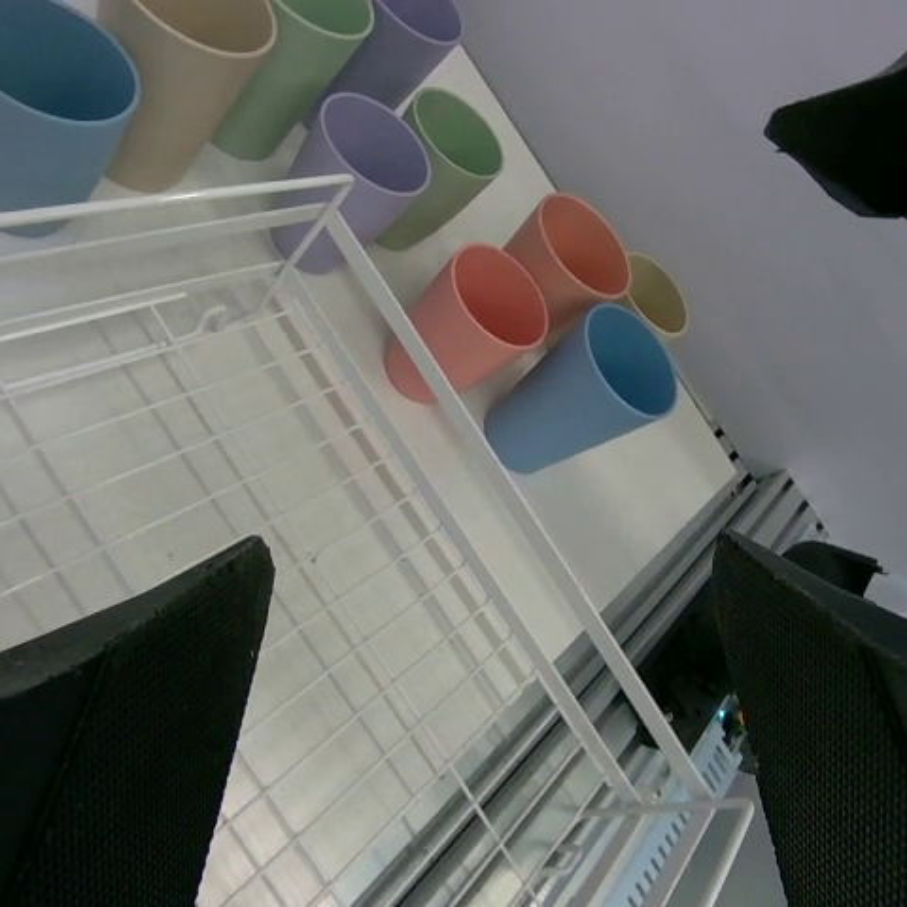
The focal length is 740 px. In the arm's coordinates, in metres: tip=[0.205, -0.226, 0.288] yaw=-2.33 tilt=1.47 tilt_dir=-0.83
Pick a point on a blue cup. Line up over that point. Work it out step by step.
Blue cup: at (562, 410)
Going straight down, the gripper lands at: (137, 762)
Gap right in the picture ≈ 0.196 m
Gap up in the picture ≈ 0.230 m
Picture right, in the arm's axes = (cos(yaw), sin(yaw)) = (cos(-2.33), sin(-2.33)) = (-0.688, -0.725)
Picture up, in the arm's axes = (-sin(yaw), cos(yaw)) = (0.725, -0.688)
Move = gap right * picture right + gap up * picture up = 0.196 * (-0.688, -0.725) + 0.230 * (0.725, -0.688) = (0.032, -0.300) m
New position = tip + move = (0.205, -0.226) + (0.032, -0.300) = (0.237, -0.526) m
Length of the move = sqrt(0.032^2 + (-0.300)^2) = 0.302 m
Lined up already (within 0.02 m)? 0.302 >= 0.02, so no
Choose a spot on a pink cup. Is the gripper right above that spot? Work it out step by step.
Pink cup: at (503, 310)
Going straight down, the gripper lands at: (137, 762)
Gap right in the picture ≈ 0.150 m
Gap up in the picture ≈ 0.300 m
Picture right, in the arm's axes = (cos(yaw), sin(yaw)) = (cos(-2.33), sin(-2.33)) = (-0.688, -0.725)
Picture up, in the arm's axes = (-sin(yaw), cos(yaw)) = (0.725, -0.688)
Move = gap right * picture right + gap up * picture up = 0.150 * (-0.688, -0.725) + 0.300 * (0.725, -0.688) = (0.114, -0.315) m
New position = tip + move = (0.205, -0.226) + (0.114, -0.315) = (0.319, -0.541) m
Length of the move = sqrt(0.114^2 + (-0.315)^2) = 0.335 m
Lined up (within 0.02 m)? 0.335 >= 0.02, so no
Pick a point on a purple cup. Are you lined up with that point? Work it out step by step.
Purple cup: at (356, 136)
Going straight down, the gripper lands at: (137, 762)
Gap right in the picture ≈ 0.023 m
Gap up in the picture ≈ 0.380 m
Picture right, in the arm's axes = (cos(yaw), sin(yaw)) = (cos(-2.33), sin(-2.33)) = (-0.688, -0.725)
Picture up, in the arm's axes = (-sin(yaw), cos(yaw)) = (0.725, -0.688)
Move = gap right * picture right + gap up * picture up = 0.023 * (-0.688, -0.725) + 0.380 * (0.725, -0.688) = (0.260, -0.278) m
New position = tip + move = (0.205, -0.226) + (0.260, -0.278) = (0.465, -0.504) m
Length of the move = sqrt(0.260^2 + (-0.278)^2) = 0.381 m
Lined up (within 0.02 m)? 0.381 >= 0.02, so no
